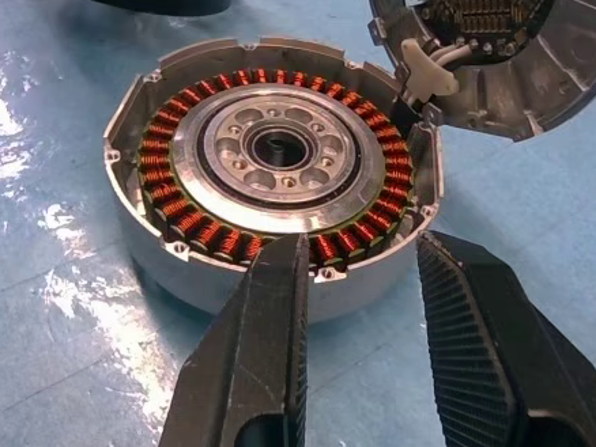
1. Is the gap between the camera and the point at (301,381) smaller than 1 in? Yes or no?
no
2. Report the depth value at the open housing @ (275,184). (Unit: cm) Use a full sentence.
Seen from the camera, the open housing @ (275,184) lies at a depth of 14.9 cm.
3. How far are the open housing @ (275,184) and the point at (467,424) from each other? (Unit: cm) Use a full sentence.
The estimated distance from the point at (467,424) to the open housing @ (275,184) is 8.7 cm.
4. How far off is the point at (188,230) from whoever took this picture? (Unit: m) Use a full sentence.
The depth of the point at (188,230) is 0.138 m.
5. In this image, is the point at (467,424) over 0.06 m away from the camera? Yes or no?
yes
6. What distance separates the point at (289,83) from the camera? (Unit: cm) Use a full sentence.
The distance between the lens and the point at (289,83) is 18.2 cm.
